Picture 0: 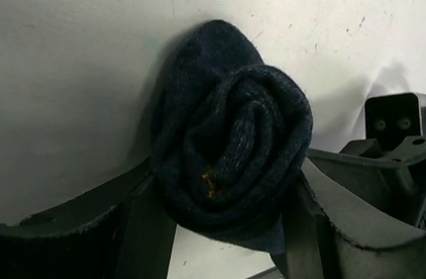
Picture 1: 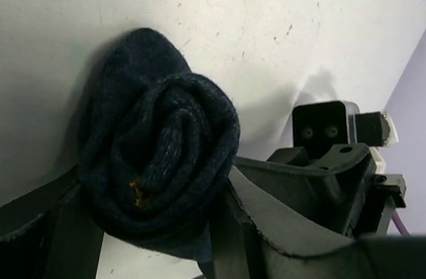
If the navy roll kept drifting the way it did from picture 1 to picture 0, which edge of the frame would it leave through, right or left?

Right.

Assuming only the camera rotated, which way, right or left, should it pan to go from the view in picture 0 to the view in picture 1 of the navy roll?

Right.

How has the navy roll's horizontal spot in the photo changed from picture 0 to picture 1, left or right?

Left.

